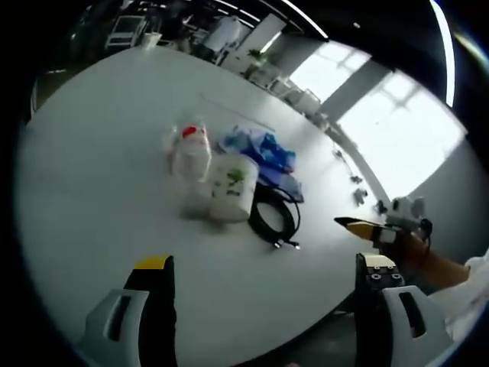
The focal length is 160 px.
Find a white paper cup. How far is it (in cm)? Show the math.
Location: (234, 172)
Edges: (212, 185), (253, 191)
Size in pixels = √((253 − 212)² + (191 − 185)²) = 41 px
Physical size ≈ 5.5 cm
Depth = focal length × physical size / size in pixels = 160 × 5.5 / 41 = 21.5 cm
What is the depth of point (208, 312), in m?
0.135
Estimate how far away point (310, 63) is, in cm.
317.9
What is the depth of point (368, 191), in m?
1.355
